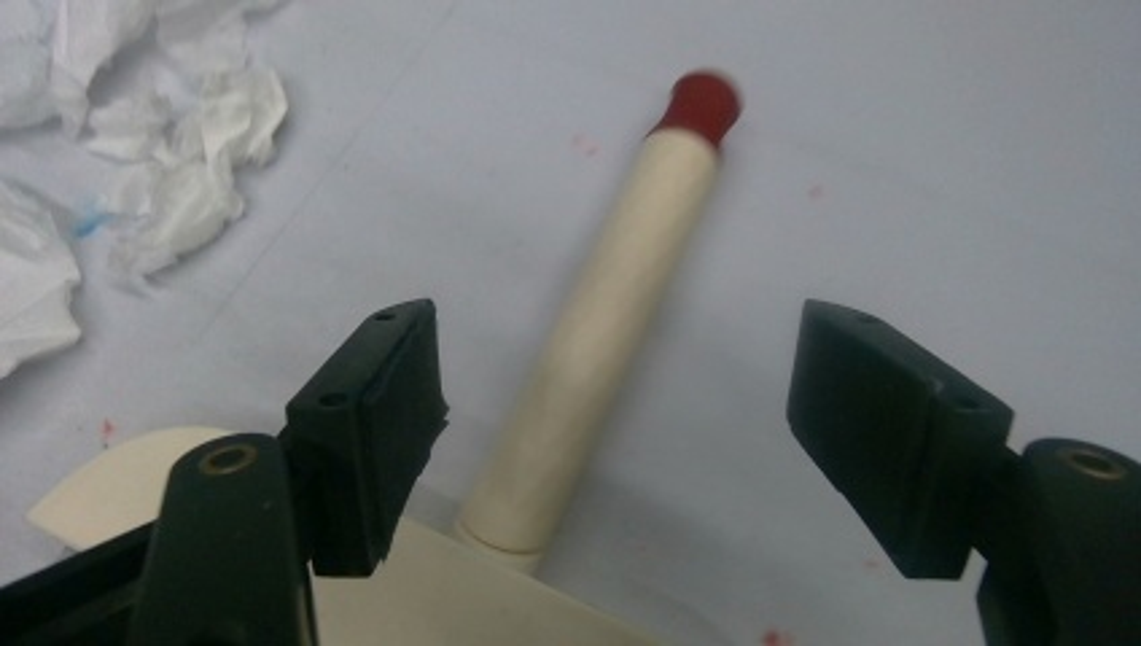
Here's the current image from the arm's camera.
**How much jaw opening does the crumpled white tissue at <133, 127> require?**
About 2.1 cm.

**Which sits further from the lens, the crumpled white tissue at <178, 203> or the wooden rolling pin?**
The crumpled white tissue.

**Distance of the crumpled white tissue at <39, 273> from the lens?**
About 14.8 cm.

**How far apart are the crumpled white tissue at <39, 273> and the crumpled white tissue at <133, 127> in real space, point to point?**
About 4.9 cm.

